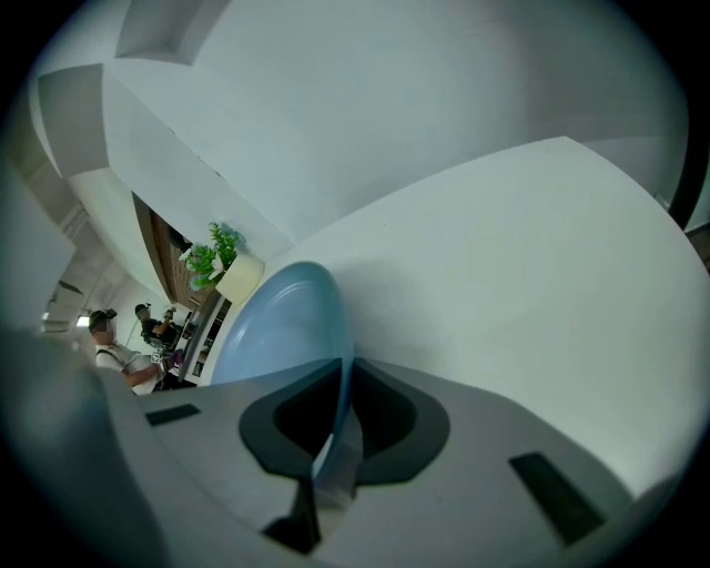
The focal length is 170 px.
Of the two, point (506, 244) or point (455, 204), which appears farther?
point (455, 204)

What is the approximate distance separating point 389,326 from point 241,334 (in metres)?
0.208

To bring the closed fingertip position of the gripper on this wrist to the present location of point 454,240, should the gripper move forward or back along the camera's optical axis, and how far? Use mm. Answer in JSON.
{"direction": "forward", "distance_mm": 25}

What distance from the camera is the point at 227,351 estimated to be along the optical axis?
0.191 m

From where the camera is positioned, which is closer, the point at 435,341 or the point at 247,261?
the point at 435,341

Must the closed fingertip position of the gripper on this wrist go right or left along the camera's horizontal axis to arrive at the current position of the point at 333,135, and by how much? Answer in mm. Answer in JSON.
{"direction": "left", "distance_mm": 22}

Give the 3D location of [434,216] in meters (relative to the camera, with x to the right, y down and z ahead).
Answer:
(0.083, -0.066, 0.161)

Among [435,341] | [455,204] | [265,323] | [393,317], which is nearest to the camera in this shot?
[435,341]

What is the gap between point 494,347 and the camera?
75 mm

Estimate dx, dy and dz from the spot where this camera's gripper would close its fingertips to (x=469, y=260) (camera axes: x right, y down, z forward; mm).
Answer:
(94, -68, 7)

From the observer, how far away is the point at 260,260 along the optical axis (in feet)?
1.403

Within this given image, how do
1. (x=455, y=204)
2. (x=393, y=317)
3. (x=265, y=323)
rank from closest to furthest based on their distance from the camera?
(x=393, y=317) → (x=455, y=204) → (x=265, y=323)

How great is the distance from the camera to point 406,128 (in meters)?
0.168

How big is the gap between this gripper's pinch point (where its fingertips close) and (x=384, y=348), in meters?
0.031

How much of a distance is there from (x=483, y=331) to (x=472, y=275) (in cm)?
4.1

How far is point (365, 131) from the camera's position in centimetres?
18.0

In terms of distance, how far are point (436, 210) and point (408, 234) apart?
42mm

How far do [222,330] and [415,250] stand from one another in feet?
1.742

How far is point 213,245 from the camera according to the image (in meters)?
0.335

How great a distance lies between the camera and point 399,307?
12.9cm

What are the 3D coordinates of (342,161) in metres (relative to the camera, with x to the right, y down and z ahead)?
(-0.018, -0.173, 0.216)

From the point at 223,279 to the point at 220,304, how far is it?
0.995 metres

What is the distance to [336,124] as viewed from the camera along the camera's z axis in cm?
17.6

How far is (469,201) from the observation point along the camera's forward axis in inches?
5.58

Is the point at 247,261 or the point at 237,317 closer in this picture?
the point at 237,317

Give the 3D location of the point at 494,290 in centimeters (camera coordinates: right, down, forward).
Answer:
(9.1, 0.7, 9.1)

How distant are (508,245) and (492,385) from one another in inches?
3.80
